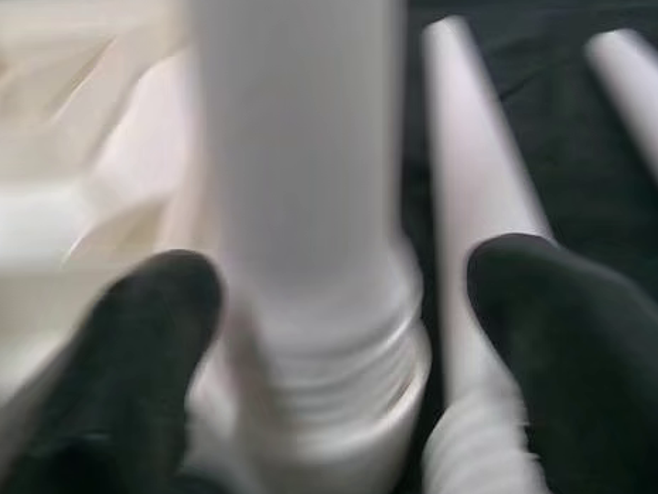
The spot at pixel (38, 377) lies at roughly 0.062m from the camera.
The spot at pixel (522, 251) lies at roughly 0.091m from the camera.
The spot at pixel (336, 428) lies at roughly 0.119m from the camera.
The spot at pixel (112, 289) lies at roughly 0.077m from the camera.
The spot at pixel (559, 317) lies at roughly 0.074m from the camera.
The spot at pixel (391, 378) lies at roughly 0.122m from the camera.
